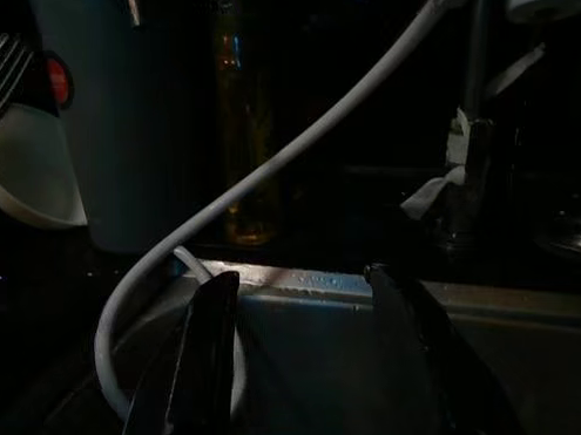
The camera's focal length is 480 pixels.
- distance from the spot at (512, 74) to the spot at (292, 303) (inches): 10.3
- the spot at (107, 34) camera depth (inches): 13.9
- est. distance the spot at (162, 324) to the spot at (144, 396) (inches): 13.7
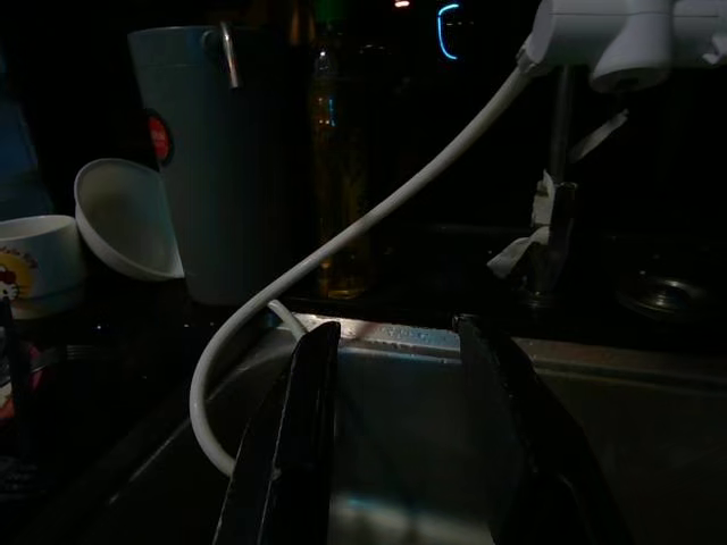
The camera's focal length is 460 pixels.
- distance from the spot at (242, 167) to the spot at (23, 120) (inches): 12.5
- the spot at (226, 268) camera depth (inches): 16.7
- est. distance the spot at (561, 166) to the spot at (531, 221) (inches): 3.1
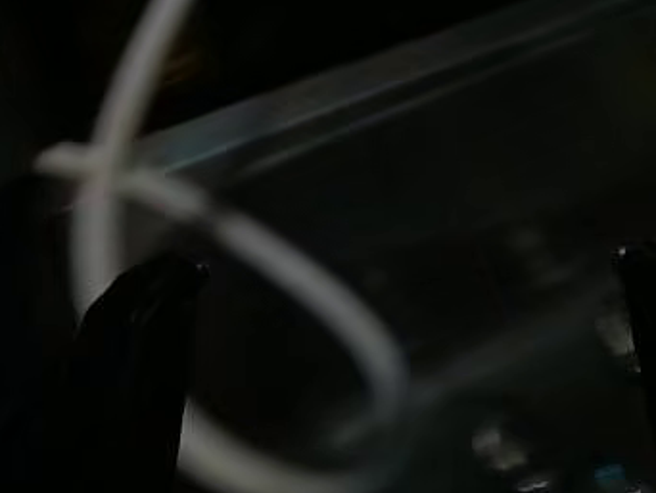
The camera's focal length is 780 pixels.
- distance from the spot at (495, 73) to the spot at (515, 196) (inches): 3.1
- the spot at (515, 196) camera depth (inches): 16.8
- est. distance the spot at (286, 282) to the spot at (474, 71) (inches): 5.5
